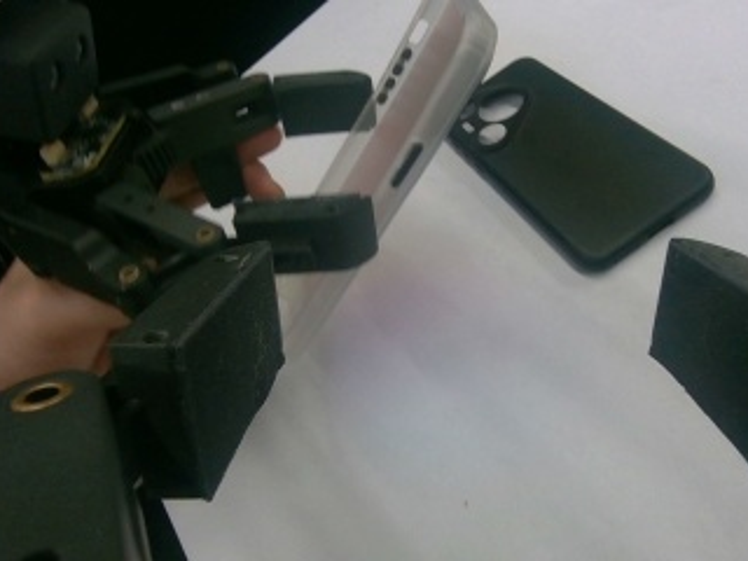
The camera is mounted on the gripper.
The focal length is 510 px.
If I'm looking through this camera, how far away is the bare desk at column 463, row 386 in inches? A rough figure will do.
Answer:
I'd say 9 in.
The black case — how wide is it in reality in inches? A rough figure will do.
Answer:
3 in wide.
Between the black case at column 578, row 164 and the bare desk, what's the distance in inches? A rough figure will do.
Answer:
My estimate is 5 in.
